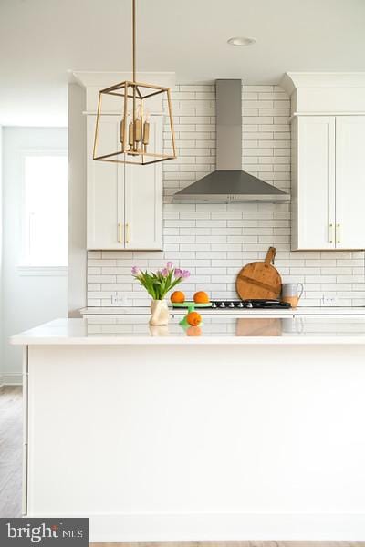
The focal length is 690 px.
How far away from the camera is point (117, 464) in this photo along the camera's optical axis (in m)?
3.19

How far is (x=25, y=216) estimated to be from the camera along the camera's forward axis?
25.3 ft

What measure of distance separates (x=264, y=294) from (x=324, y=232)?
0.71 m

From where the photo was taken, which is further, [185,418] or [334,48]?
[334,48]

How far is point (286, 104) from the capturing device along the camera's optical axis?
5.77 meters

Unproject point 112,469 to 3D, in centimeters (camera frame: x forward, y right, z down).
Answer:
(319, -32, 90)

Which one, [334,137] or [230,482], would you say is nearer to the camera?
[230,482]

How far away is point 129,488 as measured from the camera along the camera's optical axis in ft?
10.5

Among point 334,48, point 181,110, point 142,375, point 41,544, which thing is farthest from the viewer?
point 181,110

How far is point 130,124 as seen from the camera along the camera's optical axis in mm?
3084

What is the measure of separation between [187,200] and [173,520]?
117 inches

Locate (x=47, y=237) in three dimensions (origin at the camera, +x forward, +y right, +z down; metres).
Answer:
(7.77, -1.52, -0.41)

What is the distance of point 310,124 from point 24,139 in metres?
3.54

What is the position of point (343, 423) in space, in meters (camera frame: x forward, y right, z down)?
(3.21, 0.75, 0.70)

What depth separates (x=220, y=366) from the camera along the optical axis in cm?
319

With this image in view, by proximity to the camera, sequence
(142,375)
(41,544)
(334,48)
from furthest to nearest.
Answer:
(334,48) > (142,375) > (41,544)

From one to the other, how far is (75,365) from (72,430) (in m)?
0.30

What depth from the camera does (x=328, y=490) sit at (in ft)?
10.5

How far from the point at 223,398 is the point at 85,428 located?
0.65 m

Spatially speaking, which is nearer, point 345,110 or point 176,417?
point 176,417

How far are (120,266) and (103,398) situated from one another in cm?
263

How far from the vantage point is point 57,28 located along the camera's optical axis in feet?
14.7

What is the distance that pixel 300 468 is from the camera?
3215mm
